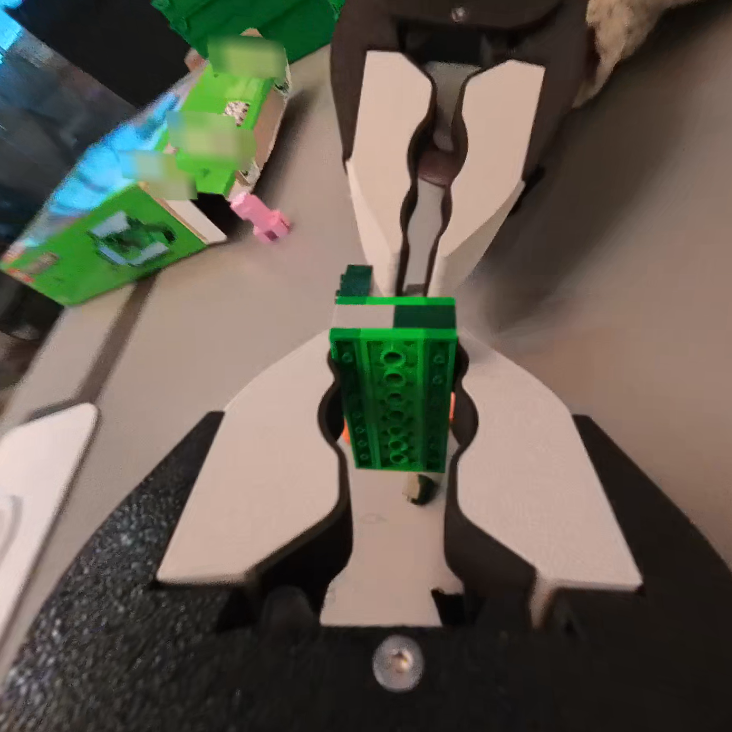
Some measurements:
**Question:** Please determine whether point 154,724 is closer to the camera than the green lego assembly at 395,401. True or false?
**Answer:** true

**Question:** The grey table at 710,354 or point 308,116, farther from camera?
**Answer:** point 308,116

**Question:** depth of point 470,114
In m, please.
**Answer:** 0.151 m

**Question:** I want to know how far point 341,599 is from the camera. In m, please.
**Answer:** 0.169 m

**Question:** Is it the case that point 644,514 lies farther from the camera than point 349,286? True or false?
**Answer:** false

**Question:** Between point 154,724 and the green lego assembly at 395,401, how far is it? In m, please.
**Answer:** 0.086 m

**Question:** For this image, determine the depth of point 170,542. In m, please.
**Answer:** 0.069 m

